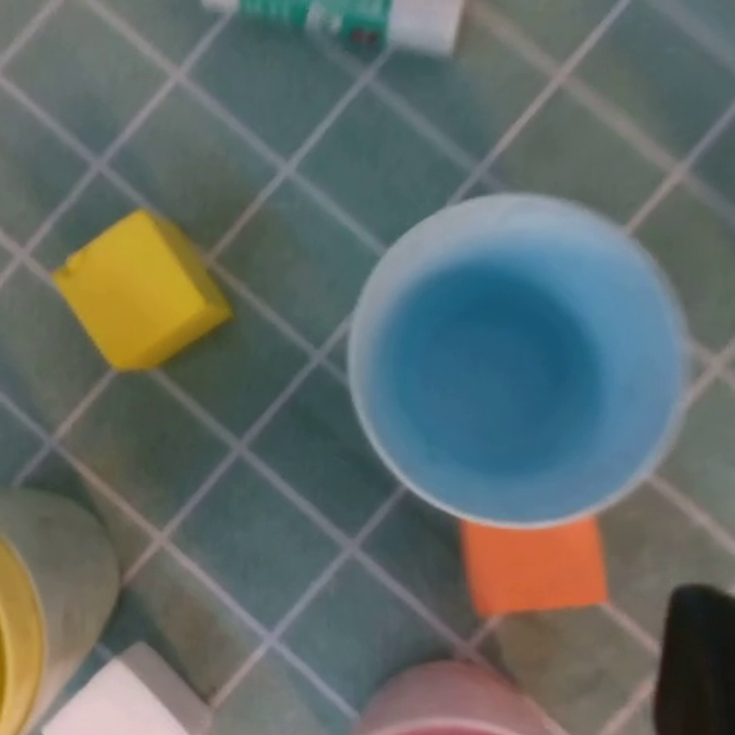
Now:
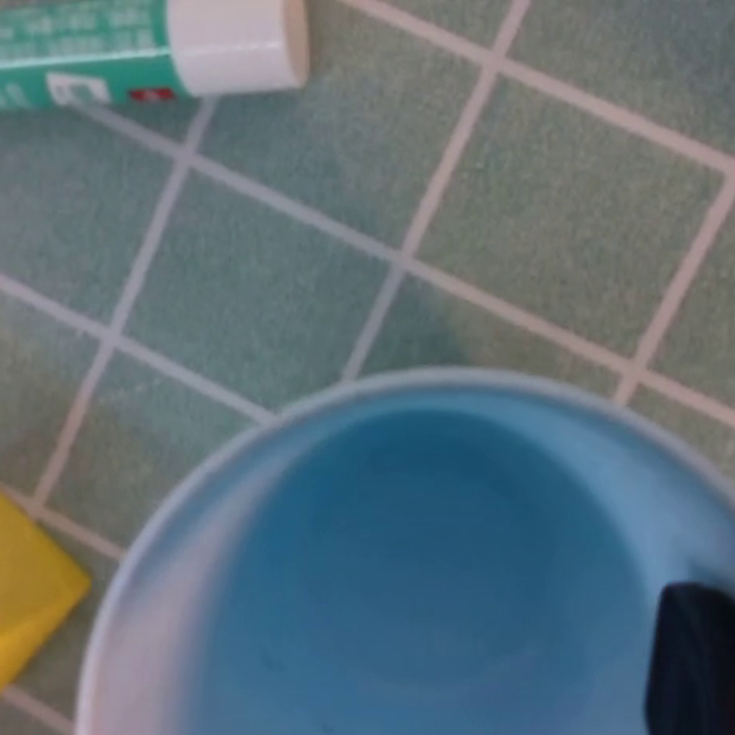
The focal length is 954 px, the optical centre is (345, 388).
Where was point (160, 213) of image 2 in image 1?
[341, 104]
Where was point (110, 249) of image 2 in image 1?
[303, 117]
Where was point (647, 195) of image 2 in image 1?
[625, 174]
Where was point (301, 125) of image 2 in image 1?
[440, 78]
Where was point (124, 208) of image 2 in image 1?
[319, 95]
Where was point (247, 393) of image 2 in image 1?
[363, 225]
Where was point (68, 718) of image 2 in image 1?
[191, 398]
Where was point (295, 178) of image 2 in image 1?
[428, 107]
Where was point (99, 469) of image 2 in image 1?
[257, 248]
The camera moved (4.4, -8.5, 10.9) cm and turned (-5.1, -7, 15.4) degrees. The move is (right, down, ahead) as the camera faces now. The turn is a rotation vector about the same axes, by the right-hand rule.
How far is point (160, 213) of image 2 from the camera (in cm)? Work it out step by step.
Match in image 1: (341, 104)
Lens distortion: small
Without the rotation = (341, 104) rotated by (5.1, 7, -15.4) degrees = (369, 5)
Parallax in x = 369 - 160 = 209 px
Pixels from centre = 369 - 345 = 24 px
Depth = (focal length * move right - pixels from centre * move ahead) / parallax = (954 * 4.4 - 24 * 10.9) / 209 = (4197.6 - 261.6) / 209 = 3936 / 209 = 18.8 cm
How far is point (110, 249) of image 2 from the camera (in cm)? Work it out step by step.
Match in image 1: (303, 117)
Lens distortion: small
Without the rotation = (303, 117) rotated by (5.1, 7, -15.4) degrees = (335, 30)
Parallax in x = 335 - 110 = 225 px
Pixels from centre = 335 - 345 = -10 px
Depth = (focal length * move right - pixels from centre * move ahead) / parallax = (954 * 4.4 - (-10) * 10.9) / 225 = (4197.6 - (-109)) / 225 = 4306.6 / 225 = 19.1 cm
